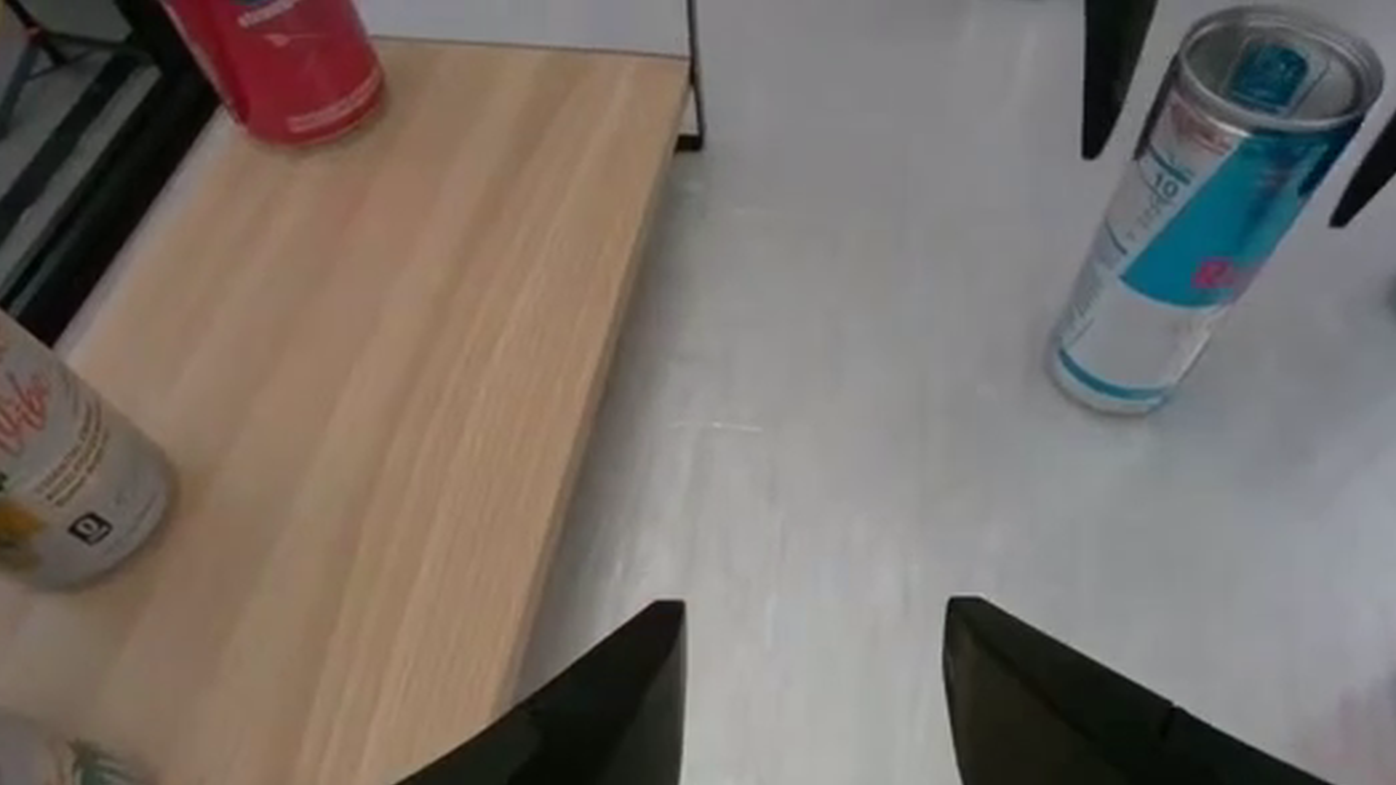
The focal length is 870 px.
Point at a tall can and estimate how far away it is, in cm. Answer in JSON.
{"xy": [1274, 78], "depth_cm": 24.1}
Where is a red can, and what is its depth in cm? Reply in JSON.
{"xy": [284, 49], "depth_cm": 31.9}
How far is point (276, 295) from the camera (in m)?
0.32
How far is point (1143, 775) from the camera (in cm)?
6.3
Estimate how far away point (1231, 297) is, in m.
0.28
